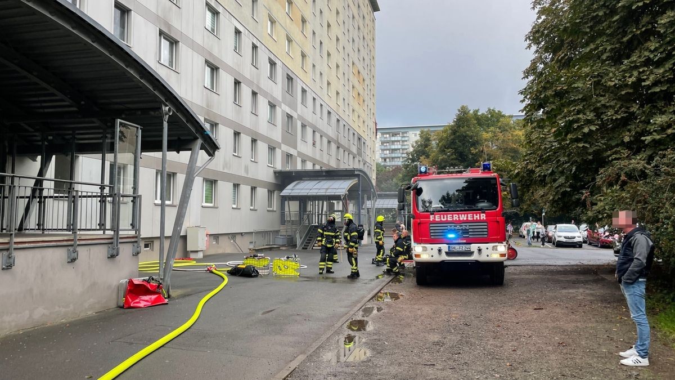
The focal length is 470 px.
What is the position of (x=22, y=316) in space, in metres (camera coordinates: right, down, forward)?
(-4.33, 1.73, 6.47)

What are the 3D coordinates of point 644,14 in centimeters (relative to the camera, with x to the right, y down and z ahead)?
(701, -400, 1073)

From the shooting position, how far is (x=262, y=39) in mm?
27125

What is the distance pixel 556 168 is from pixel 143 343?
10.2 metres

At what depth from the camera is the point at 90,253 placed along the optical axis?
7652mm

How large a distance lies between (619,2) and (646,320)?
8.50 metres

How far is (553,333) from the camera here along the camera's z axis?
22.4 feet

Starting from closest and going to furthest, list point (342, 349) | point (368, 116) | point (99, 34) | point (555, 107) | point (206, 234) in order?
point (342, 349) → point (99, 34) → point (555, 107) → point (206, 234) → point (368, 116)

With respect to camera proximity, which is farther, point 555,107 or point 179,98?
point 555,107

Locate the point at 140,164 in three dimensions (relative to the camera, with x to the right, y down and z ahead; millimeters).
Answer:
(-7125, -917, 17031)

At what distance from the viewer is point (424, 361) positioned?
5.56 metres

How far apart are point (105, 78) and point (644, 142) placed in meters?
10.9

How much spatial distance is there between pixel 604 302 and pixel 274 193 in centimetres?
2171

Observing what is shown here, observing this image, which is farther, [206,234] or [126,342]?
[206,234]

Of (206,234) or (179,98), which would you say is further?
(206,234)

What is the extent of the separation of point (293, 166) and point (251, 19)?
10.1 m

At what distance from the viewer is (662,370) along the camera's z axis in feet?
16.7

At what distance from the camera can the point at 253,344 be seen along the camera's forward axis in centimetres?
616

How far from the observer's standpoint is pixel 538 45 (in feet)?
49.8

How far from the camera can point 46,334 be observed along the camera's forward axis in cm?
637

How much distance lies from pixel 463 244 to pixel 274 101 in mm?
20046

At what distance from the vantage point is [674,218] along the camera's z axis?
6.84 metres

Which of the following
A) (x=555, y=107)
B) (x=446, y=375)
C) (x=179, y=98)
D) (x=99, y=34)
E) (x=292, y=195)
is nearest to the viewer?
(x=446, y=375)
